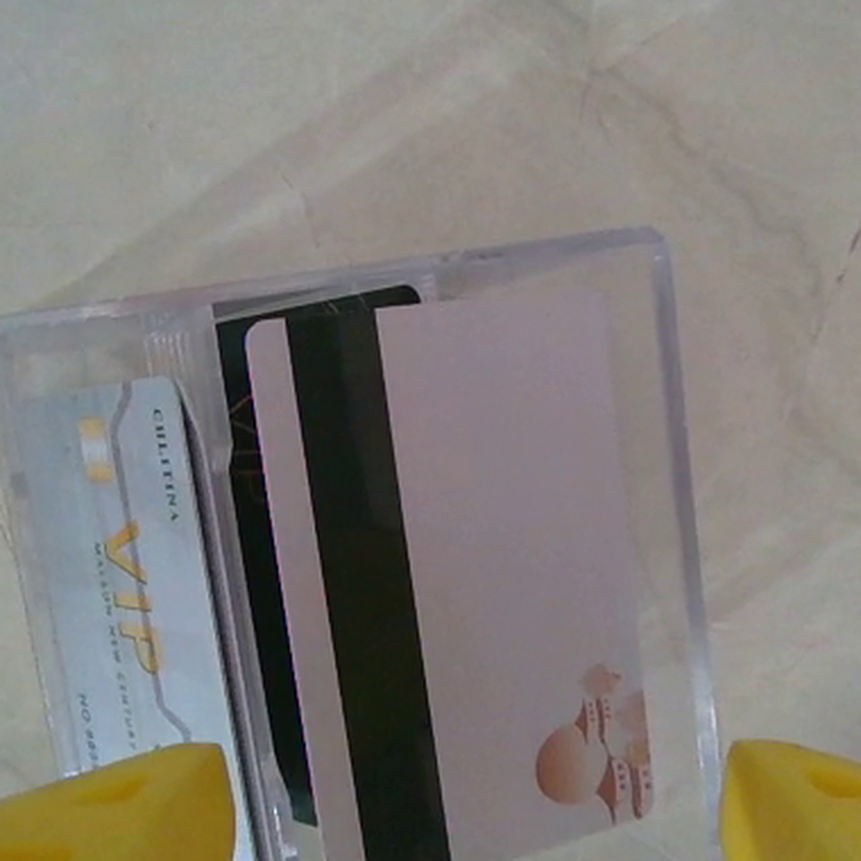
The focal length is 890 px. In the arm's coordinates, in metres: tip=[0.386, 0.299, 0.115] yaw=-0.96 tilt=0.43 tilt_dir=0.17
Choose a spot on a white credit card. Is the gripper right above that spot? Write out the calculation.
White credit card: pixel (107, 463)
Spot straight below the gripper: (387, 589)
Offset right in the image ≈ -0.049 m
Offset up in the image ≈ 0.031 m
Image right, in the arm's axes = (cos(yaw), sin(yaw)) = (cos(-0.96), sin(-0.96)) = (0.574, -0.819)
Image up, in the arm's axes = (-sin(yaw), cos(yaw)) = (0.819, 0.574)
Move = offset right × image right + offset up × image up = -0.049 × (0.574, -0.819) + 0.031 × (0.819, 0.574) = (-0.003, 0.058) m
Goal = tip + move = (0.386, 0.299) + (-0.003, 0.058) = (0.383, 0.357) m
Distance to move = √((-0.003)² + 0.058²) = 0.058 m
Lined up (within 0.02 m)? 0.058 ≥ 0.02, so no
